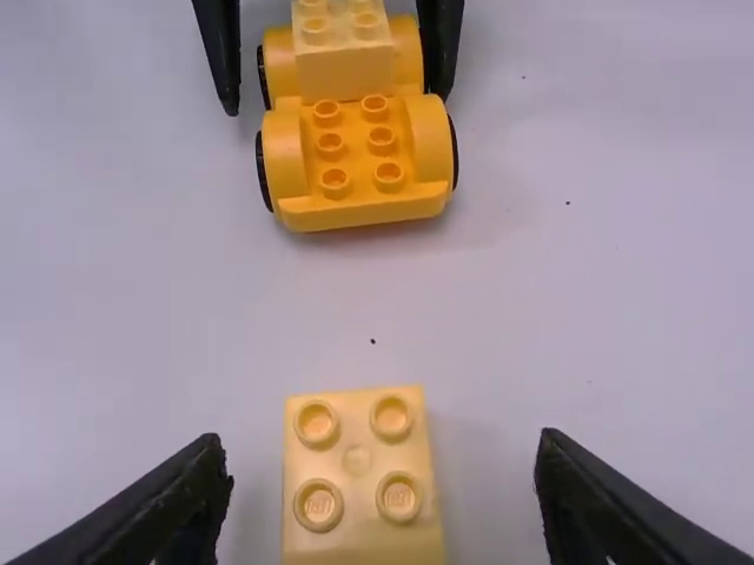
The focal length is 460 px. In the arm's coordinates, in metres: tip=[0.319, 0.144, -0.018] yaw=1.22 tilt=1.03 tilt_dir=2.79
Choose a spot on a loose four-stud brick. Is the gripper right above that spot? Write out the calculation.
Loose four-stud brick: at (361, 472)
Where the gripper would land: (381, 459)
Offset right in the picture ≈ -0.004 m
Offset up in the picture ≈ -0.003 m
Picture right, in the arm's axes = (cos(yaw), sin(yaw)) = (cos(1.22), sin(1.22)) = (0.344, 0.939)
Picture up, in the arm's axes = (-sin(yaw), cos(yaw)) = (-0.939, 0.344)
Move = offset right × picture right + offset up × picture up = -0.004 × (0.344, 0.939) + (-0.003) × (-0.939, 0.344) = (0.001, -0.005) m
Target = tip + move = (0.319, 0.144) + (0.001, -0.005) = (0.320, 0.139) m
Length of the move = √(0.001² + (-0.005)²) = 0.005 m
Lined up (within 0.02 m)? 0.005 < 0.02, so yes
